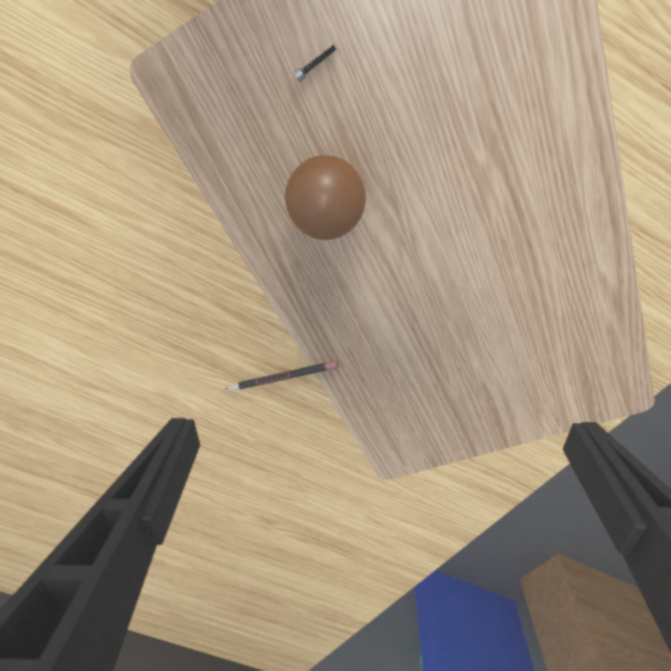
**State the lateral offset of the surface at <650, 217> with respect to the gripper tips. Report lengths in mm.**
Right by 225 mm.

**Is the gap between the fingertips and the surface at <284, 181> smaller than 530 mm? True or false?**
True.

**Do you need to move left to be aligned with the pen? True or false?**
True.

**Which is nearer to the fingers' tips: the ball or the bolt?**
The ball.

**From the wrist camera view, how far is the surface at <224, 360> from the fingertips (mm)?**
337 mm.

